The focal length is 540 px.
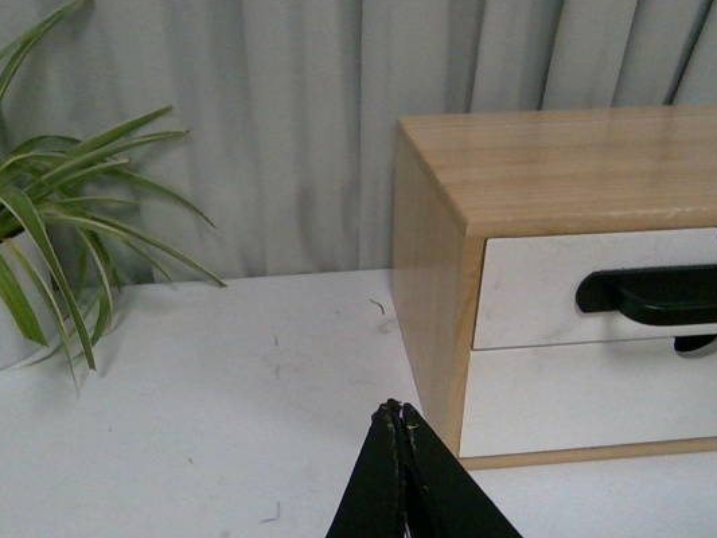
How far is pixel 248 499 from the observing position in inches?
15.43

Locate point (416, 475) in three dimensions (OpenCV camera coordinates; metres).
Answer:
(0.008, 0.030, 0.077)

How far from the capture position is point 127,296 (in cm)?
65.5

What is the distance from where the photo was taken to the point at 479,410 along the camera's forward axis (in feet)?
1.23

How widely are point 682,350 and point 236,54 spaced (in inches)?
18.06

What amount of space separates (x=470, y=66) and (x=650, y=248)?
0.30 m

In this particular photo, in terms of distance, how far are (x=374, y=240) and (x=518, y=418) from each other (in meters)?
0.29

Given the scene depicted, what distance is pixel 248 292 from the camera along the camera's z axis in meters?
0.63

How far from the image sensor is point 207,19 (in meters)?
0.50

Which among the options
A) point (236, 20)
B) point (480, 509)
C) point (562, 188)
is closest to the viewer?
point (480, 509)

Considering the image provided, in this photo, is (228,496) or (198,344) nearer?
(228,496)

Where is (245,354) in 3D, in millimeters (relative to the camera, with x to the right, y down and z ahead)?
(-115, 87, 539)

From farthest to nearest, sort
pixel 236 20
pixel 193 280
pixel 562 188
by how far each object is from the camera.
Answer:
pixel 193 280 > pixel 236 20 > pixel 562 188

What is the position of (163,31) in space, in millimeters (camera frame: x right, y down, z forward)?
(-182, -221, 498)

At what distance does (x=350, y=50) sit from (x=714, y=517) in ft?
1.59

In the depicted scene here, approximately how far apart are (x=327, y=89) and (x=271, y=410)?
1.065ft

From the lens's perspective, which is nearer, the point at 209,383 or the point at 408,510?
the point at 408,510

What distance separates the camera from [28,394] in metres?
0.49

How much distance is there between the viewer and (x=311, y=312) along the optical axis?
0.57m

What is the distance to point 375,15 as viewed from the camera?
0.51 metres

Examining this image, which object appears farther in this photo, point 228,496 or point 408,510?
point 228,496

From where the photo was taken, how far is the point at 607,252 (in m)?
0.33

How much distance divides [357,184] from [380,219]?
4.9 cm
